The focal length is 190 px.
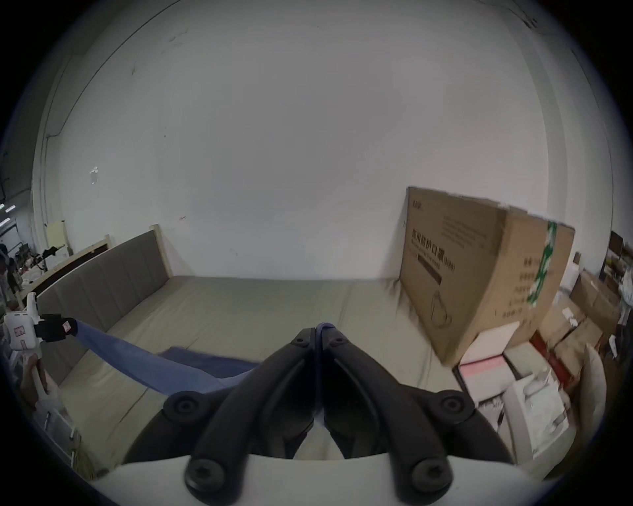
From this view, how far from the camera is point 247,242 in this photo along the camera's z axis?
0.977m

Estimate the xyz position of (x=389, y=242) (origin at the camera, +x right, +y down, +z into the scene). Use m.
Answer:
(0.378, -0.056, 0.925)

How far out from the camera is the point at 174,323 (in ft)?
2.117

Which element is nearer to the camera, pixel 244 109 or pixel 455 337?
pixel 455 337

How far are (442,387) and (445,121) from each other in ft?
3.675

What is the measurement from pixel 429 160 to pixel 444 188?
0.561ft

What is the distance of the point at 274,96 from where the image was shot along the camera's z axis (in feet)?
2.209

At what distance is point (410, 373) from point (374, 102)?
1.078 m

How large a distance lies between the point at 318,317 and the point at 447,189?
89.7 centimetres

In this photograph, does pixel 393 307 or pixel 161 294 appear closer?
pixel 393 307

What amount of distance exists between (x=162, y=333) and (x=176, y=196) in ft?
2.581

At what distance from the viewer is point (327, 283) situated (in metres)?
0.975

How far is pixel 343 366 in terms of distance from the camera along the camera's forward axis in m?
0.071

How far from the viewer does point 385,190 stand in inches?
32.53

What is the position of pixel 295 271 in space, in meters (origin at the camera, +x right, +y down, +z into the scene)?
(-0.115, 0.100, 1.021)

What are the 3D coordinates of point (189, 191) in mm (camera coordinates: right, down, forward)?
(-734, -360, 882)

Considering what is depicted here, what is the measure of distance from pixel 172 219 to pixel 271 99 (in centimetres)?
91.6

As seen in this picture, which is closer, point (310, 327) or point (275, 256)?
point (310, 327)

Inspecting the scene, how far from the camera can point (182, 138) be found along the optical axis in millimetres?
758

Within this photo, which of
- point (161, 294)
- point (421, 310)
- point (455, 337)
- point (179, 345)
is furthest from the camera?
point (161, 294)

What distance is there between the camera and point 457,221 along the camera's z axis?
44.5 centimetres

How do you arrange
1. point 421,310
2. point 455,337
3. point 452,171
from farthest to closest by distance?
point 452,171 > point 421,310 > point 455,337

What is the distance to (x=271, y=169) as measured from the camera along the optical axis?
826 millimetres
